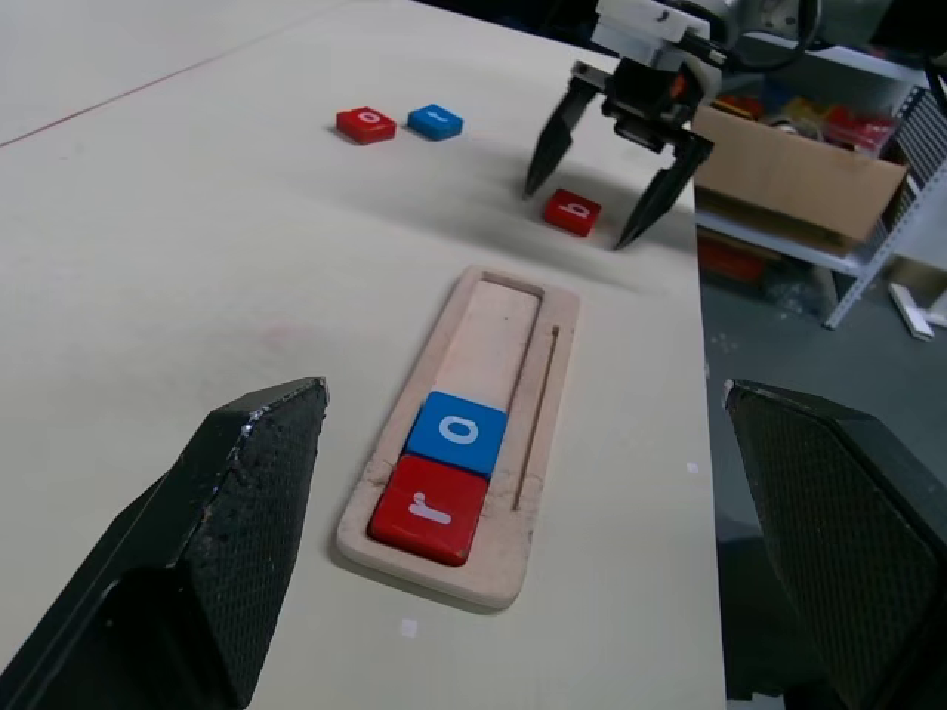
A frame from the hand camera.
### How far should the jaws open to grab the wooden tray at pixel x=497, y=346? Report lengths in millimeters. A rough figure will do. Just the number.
62

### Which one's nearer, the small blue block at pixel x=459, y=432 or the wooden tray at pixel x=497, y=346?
small blue block

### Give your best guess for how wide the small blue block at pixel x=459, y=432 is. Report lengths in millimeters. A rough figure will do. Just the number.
32

